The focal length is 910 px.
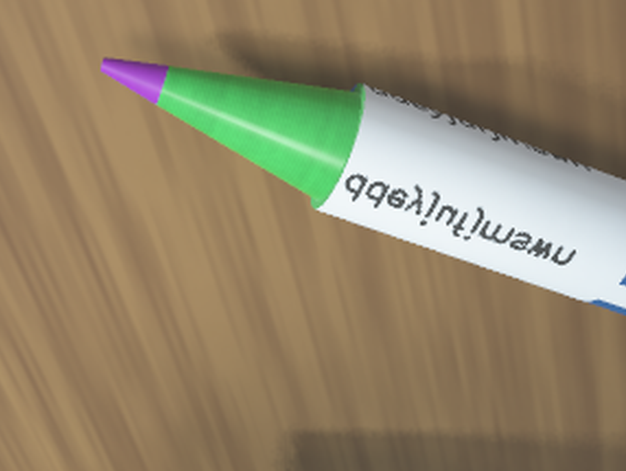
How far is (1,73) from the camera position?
111 millimetres

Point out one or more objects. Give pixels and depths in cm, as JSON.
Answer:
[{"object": "marker", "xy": [548, 222], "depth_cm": 10.9}]

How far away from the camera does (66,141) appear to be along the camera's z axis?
115 mm

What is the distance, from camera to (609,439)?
145 mm

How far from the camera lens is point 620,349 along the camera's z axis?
0.137 metres

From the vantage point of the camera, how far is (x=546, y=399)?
0.140 m

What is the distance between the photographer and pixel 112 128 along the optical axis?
115 millimetres
